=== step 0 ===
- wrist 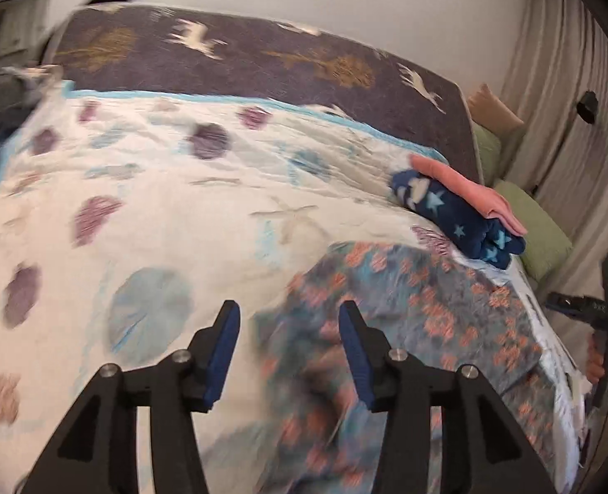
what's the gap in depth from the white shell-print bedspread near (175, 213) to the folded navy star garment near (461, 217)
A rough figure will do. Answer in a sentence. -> The depth gap between the white shell-print bedspread near (175, 213) and the farther folded navy star garment near (461, 217) is 9 centimeters.
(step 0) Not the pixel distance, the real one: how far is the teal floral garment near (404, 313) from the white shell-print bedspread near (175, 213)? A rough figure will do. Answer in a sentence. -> The vector from the teal floral garment near (404, 313) to the white shell-print bedspread near (175, 213) has a length of 31 centimeters.
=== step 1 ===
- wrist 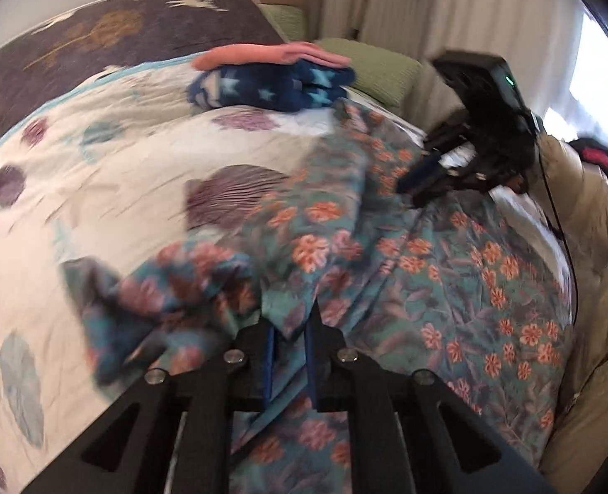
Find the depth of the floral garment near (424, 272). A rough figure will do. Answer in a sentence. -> Relative to the camera, the floral garment near (424, 272) sits at a depth of 18 centimeters.
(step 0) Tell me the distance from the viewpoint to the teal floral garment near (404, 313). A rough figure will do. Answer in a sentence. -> The teal floral garment near (404, 313) sits 25 centimeters from the camera.
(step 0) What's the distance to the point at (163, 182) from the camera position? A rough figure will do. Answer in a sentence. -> The camera sees the point at (163, 182) at a depth of 38 centimeters.
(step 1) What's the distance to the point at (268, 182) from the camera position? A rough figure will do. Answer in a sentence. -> The range from the camera to the point at (268, 182) is 25 centimeters.
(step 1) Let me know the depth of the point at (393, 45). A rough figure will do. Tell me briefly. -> The point at (393, 45) sits 93 centimeters from the camera.
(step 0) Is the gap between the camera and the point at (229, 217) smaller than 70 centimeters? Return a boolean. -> True
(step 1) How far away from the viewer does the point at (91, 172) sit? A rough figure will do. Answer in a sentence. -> The z-distance from the camera to the point at (91, 172) is 24 centimeters.
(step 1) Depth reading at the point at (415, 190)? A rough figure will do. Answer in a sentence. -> The distance between the lens and the point at (415, 190) is 21 centimeters.
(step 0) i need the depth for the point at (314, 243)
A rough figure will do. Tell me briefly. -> The point at (314, 243) is at a depth of 32 centimeters.
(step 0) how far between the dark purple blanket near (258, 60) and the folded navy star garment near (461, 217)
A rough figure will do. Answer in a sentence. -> The direct distance between the dark purple blanket near (258, 60) and the folded navy star garment near (461, 217) works out to 80 centimeters.
